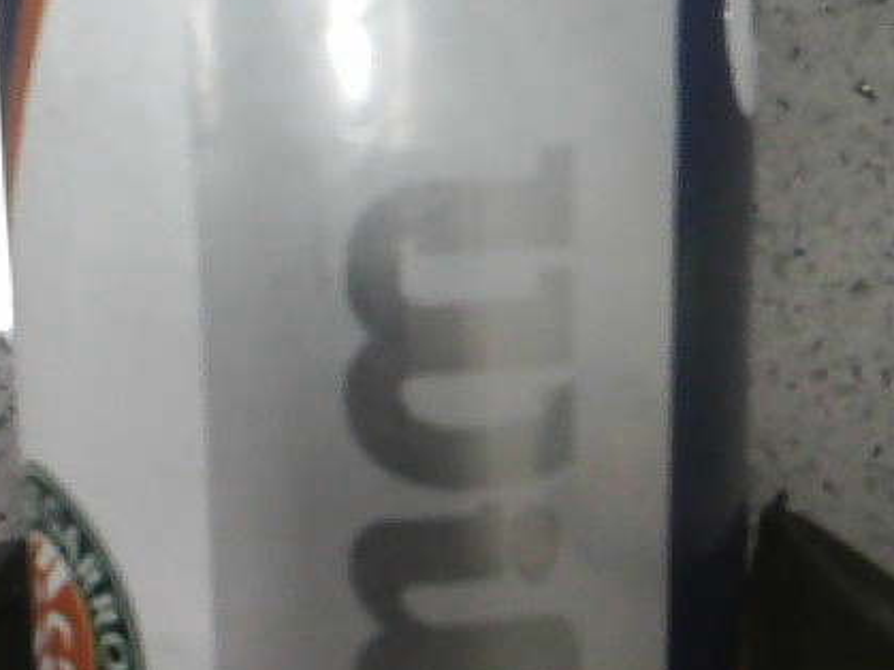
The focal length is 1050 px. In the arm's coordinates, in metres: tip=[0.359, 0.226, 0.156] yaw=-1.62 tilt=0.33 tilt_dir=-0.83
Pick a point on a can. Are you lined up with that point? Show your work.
Can: pixel (376, 122)
Going straight down, the gripper lands at: (404, 605)
Gap right in the image ≈ -0.009 m
Gap up in the image ≈ 0.051 m
Image right, in the arm's axes = (cos(yaw), sin(yaw)) = (cos(-1.62), sin(-1.62)) = (-0.049, -0.999)
Image up, in the arm's axes = (-sin(yaw), cos(yaw)) = (0.999, -0.049)
Move = gap right * image right + gap up * image up = -0.009 * (-0.049, -0.999) + 0.051 * (0.999, -0.049) = (0.051, 0.006) m
New position = tip + move = (0.359, 0.226) + (0.051, 0.006) = (0.410, 0.232) m
Length of the move = sqrt(0.051^2 + 0.006^2) = 0.051 m
Lined up (within 0.02 m)? 0.051 >= 0.02, so no
